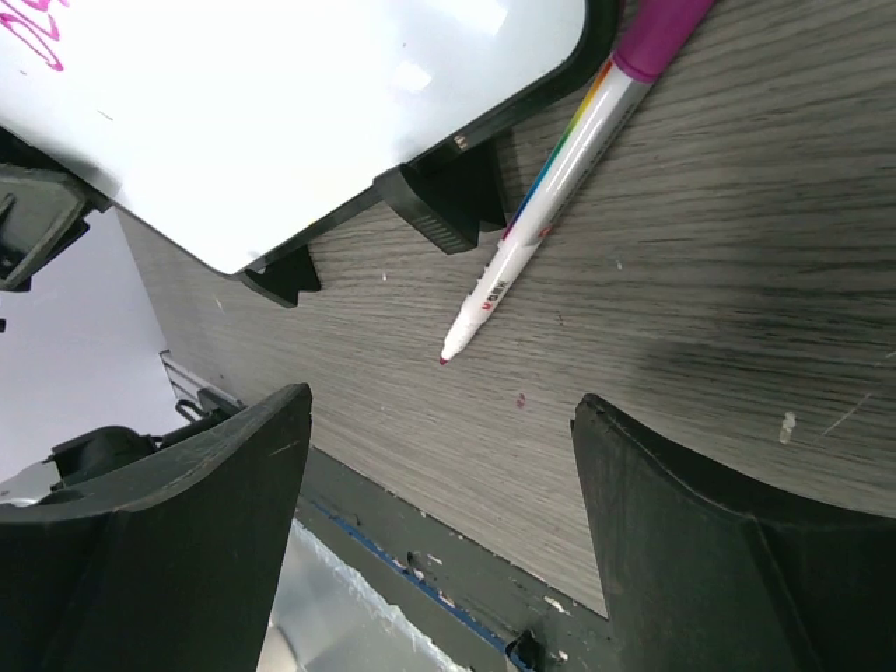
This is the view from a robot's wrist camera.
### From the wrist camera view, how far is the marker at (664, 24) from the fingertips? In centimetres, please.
10.0 cm

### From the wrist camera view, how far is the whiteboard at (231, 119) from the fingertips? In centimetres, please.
10.6 cm

